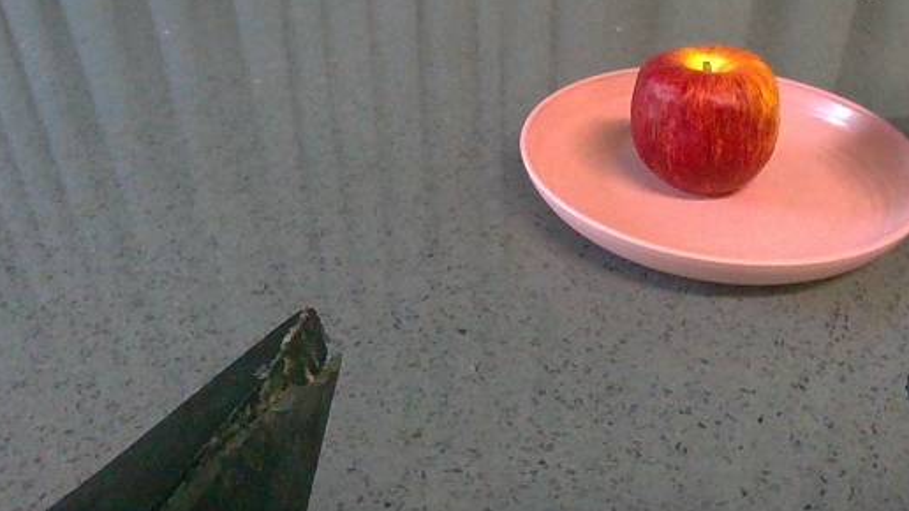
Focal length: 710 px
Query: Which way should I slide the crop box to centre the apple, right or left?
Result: right
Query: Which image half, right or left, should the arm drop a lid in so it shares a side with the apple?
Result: right
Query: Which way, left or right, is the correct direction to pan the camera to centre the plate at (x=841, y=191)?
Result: right
